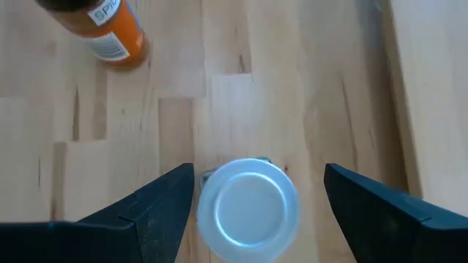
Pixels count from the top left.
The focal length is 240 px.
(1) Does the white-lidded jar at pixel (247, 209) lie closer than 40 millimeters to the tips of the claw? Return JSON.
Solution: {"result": true}
